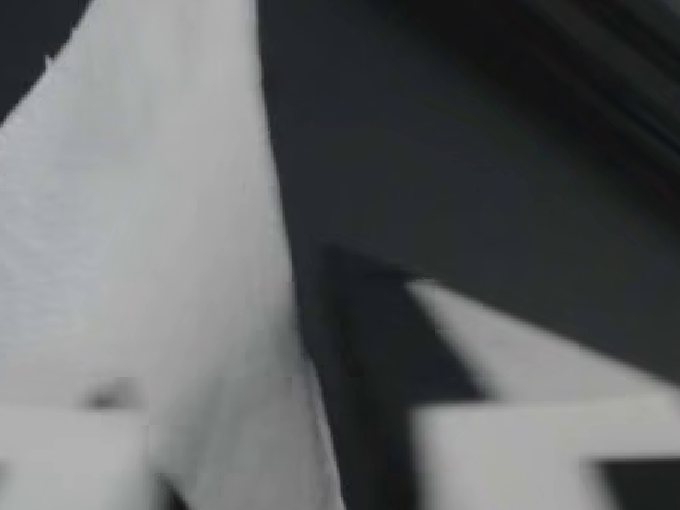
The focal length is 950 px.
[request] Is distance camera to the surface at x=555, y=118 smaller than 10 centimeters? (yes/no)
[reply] No
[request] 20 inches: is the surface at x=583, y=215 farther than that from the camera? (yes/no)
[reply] No
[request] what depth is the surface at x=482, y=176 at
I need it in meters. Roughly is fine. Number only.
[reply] 0.23
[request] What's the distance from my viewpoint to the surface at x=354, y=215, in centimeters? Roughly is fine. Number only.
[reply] 22
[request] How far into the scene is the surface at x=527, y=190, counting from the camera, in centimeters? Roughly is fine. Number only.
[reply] 23
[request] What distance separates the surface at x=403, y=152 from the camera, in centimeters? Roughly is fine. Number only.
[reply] 23
